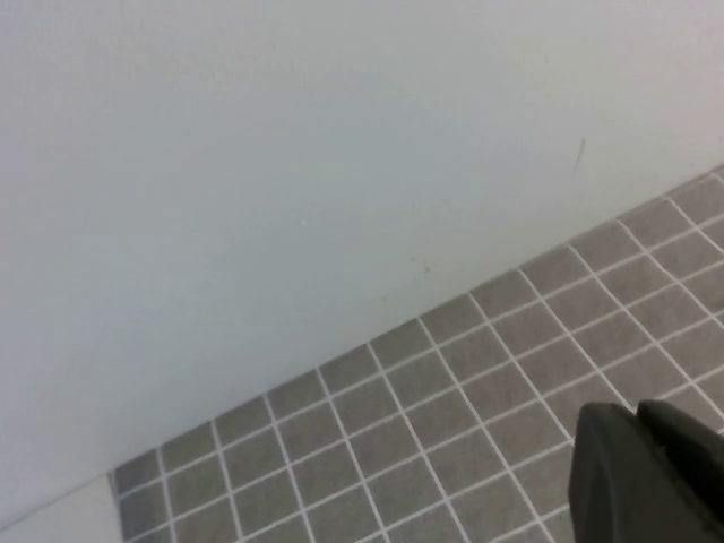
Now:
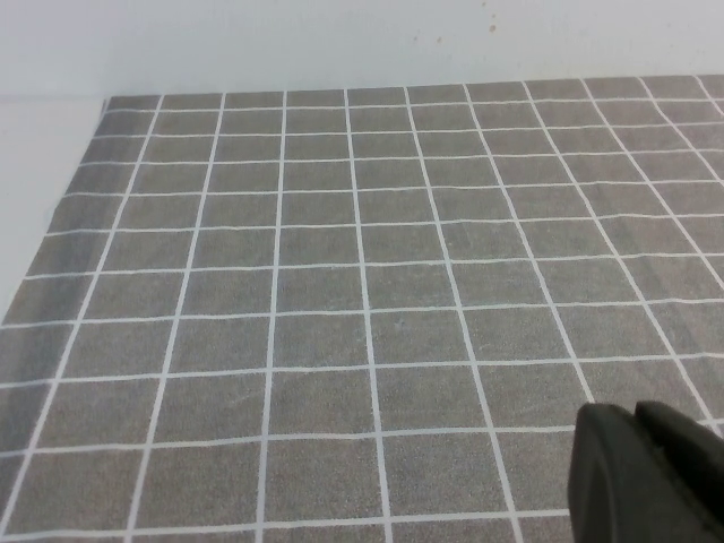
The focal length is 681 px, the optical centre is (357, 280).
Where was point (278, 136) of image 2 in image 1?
[284, 467]
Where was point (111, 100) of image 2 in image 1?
[116, 475]
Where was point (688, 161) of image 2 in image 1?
[652, 356]
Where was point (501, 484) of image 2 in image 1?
out of view
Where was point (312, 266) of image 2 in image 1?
out of view
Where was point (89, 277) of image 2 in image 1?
out of view
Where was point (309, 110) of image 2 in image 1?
[297, 414]
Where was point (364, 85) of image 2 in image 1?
[332, 354]
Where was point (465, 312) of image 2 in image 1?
out of view
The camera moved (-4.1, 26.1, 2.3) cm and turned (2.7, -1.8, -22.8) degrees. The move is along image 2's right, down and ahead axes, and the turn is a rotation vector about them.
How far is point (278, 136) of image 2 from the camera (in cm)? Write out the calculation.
Match in image 1: (284, 467)
Lens distortion: small
With the camera's turn undone = (284, 467) rotated by (-2.7, 1.8, 22.8) degrees = (231, 461)
Parallax in y = 461 - 136 = 325 px
Pixels from centre = 461 - 280 = 181 px
Depth = (focal length * move down - pixels from centre * move ahead) / parallax = (681 * 26.1 - 181 * 2.3) / 325 = (17774.1 - 416.3) / 325 = 17357.8 / 325 = 53.4 cm
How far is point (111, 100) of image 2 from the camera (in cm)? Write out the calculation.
Match in image 1: (116, 475)
Lens distortion: small
With the camera's turn undone = (116, 475) rotated by (-2.7, 1.8, 22.8) degrees = (74, 402)
Parallax in y = 402 - 100 = 302 px
Pixels from centre = 402 - 280 = 122 px
Depth = (focal length * move down - pixels from centre * move ahead) / parallax = (681 * 26.1 - 122 * 2.3) / 302 = (17774.1 - 280.6) / 302 = 17493.5 / 302 = 57.9 cm
